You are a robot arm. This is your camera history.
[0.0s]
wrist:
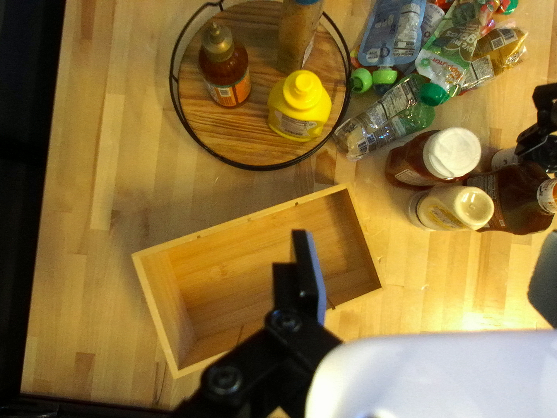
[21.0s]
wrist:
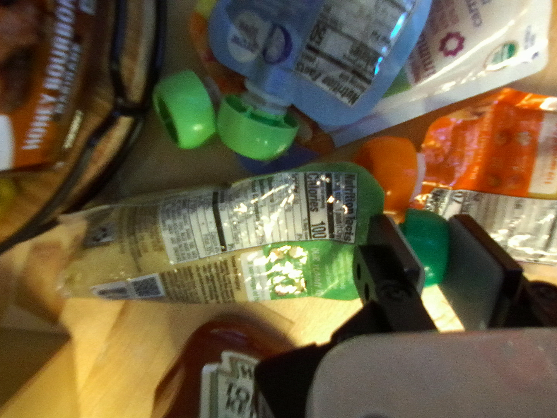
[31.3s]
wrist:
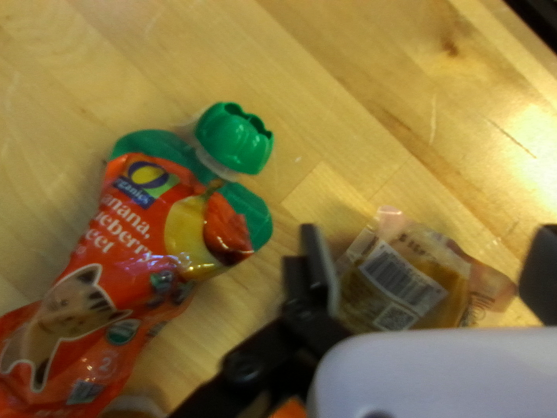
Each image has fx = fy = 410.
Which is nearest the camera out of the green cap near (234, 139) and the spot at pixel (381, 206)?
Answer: The green cap near (234, 139)
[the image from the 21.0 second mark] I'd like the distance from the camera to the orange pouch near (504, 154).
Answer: 0.174 metres
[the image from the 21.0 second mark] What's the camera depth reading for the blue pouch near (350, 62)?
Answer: 0.139 metres
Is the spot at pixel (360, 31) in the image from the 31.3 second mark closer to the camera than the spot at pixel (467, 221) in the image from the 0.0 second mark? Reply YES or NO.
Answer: YES
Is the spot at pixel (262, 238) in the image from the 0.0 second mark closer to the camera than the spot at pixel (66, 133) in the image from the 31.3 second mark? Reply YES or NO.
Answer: NO
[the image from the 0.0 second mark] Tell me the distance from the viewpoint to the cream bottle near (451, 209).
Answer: 0.449 metres
